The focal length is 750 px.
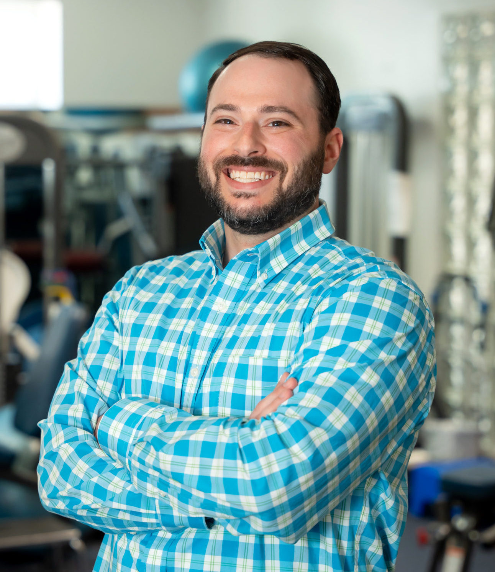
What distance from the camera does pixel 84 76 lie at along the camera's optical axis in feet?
24.3

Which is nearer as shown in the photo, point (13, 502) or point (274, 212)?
point (274, 212)

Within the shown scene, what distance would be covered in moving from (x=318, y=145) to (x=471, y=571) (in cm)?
251

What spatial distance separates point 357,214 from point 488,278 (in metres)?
1.08

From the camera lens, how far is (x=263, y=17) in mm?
6387

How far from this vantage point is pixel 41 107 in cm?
745

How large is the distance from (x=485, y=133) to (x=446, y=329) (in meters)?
1.16

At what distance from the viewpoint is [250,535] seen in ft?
3.41

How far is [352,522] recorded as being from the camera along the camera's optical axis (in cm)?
107

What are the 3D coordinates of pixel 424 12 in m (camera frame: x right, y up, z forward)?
(1.11, 1.72, 4.71)

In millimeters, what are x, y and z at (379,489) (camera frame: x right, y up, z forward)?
(193, -297, 1097)

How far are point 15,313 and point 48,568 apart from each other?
168 cm

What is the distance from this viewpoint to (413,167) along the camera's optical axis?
4.79 metres

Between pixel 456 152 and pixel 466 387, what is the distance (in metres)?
1.40

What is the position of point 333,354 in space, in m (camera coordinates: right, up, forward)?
(0.12, -0.10, 1.04)

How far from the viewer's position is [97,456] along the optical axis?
3.80ft

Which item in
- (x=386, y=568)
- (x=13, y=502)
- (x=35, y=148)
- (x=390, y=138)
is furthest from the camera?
(x=390, y=138)

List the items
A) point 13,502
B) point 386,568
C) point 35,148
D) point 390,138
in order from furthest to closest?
point 390,138 > point 35,148 > point 13,502 > point 386,568

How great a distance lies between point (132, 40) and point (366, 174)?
3.68 metres

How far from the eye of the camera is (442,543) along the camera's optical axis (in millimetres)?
2719

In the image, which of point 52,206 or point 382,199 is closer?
point 52,206

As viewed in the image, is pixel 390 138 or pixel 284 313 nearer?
pixel 284 313

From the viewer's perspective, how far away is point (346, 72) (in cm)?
534
